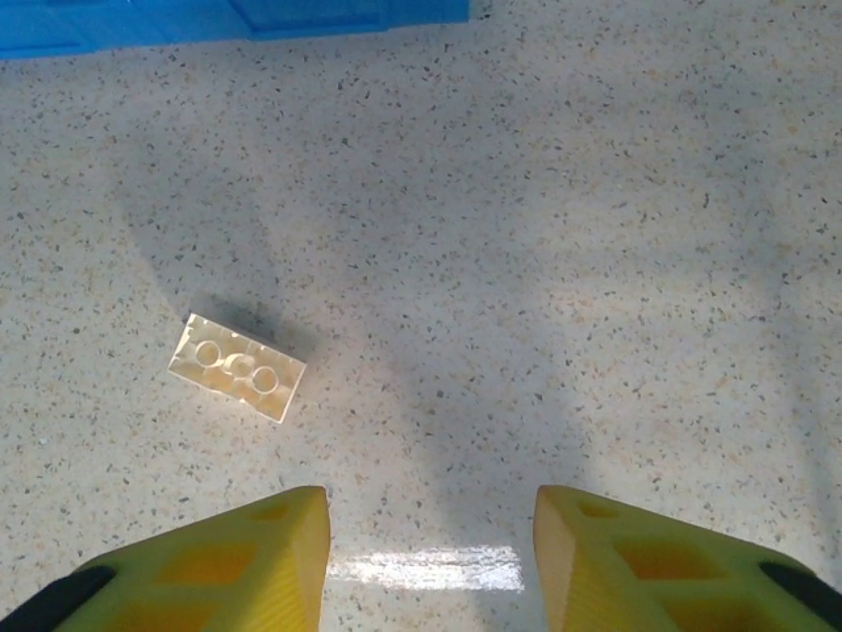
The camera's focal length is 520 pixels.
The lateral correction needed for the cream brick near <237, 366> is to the left.
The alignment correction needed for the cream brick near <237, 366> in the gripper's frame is 93 mm to the left and 60 mm down.
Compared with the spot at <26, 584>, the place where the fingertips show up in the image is higher.
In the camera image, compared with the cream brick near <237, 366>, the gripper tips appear lower.
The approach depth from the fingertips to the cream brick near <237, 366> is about 149 mm.
